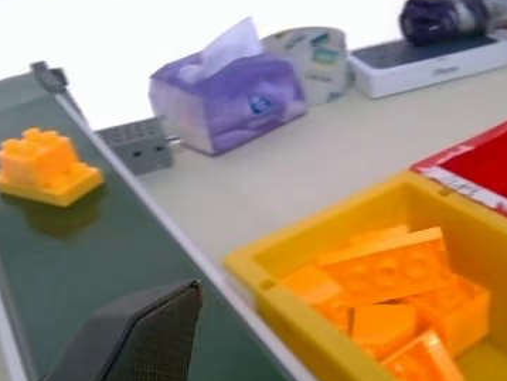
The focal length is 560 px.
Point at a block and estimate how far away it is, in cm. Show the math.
Position in the image: (44, 166)
Edges: (41, 203), (57, 133)
Size in pixels = √((57 − 41)² + (203 − 133)²) = 72 px
True size ≈ 4.3 cm
Distance from the camera = focal length × true size / size in pixels = 560 × 4.3 / 72 = 33.4 cm
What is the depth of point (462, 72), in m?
0.631
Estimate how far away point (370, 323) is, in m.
0.277
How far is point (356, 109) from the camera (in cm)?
59.0
